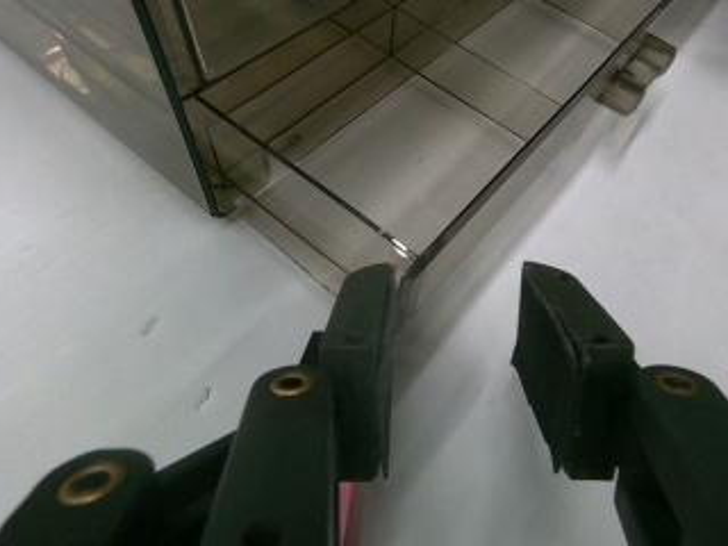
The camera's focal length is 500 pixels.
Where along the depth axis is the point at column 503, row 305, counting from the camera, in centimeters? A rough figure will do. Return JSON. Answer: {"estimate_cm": 13}
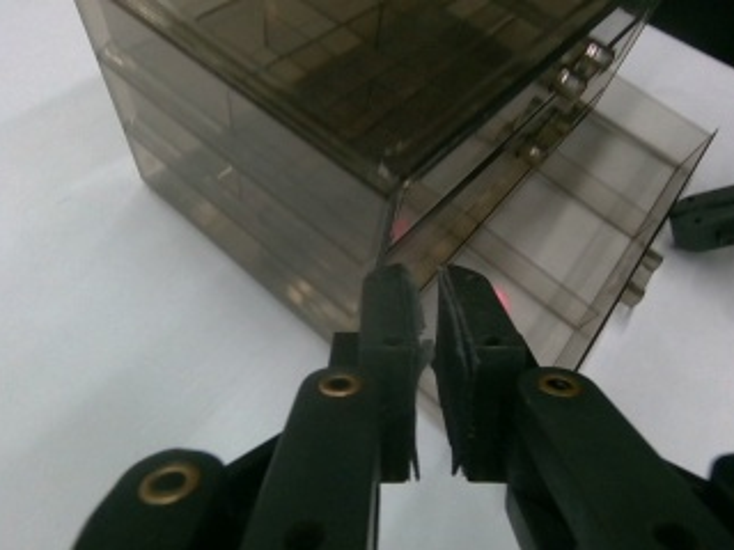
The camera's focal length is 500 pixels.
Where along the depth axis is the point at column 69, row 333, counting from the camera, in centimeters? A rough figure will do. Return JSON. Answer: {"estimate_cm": 19}
